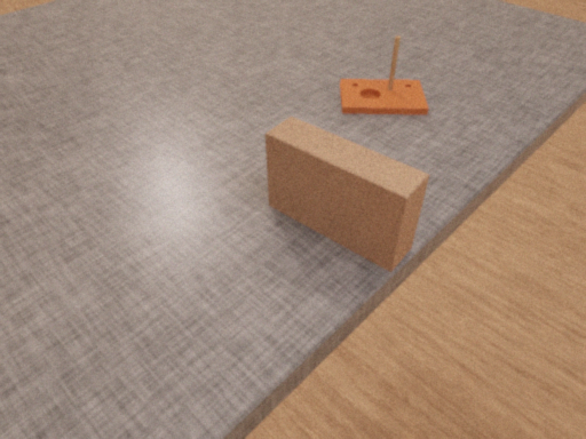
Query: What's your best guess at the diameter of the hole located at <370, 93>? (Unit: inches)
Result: 1 inch.
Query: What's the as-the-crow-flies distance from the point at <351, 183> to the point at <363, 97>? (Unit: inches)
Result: 9 inches.
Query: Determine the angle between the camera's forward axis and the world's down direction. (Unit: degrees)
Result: 46°.
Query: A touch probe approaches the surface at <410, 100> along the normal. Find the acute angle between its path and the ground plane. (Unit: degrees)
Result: 90°.
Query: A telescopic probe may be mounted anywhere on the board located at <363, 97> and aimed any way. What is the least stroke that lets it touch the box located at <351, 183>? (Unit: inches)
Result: 6 inches.
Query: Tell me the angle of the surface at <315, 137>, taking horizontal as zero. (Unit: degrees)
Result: 0°.
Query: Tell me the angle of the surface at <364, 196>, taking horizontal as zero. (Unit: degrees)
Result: 90°.
